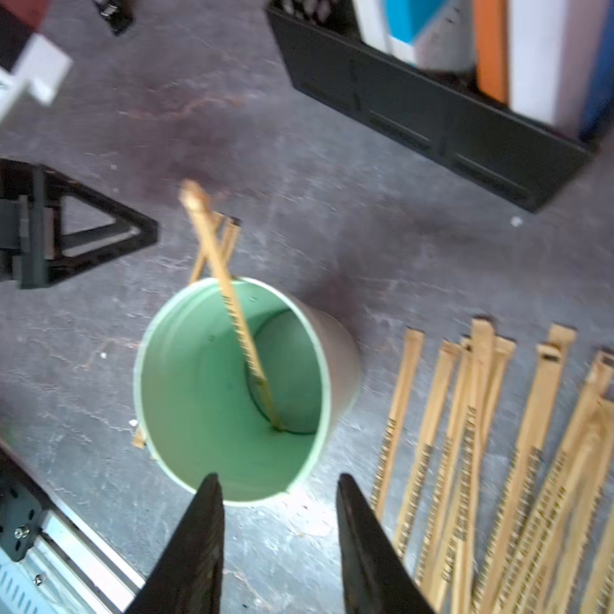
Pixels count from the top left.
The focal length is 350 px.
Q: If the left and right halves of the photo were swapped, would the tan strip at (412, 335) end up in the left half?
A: Yes.
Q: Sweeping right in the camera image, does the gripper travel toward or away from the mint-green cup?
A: Away from.
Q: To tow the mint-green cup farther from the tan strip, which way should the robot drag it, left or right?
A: Left.
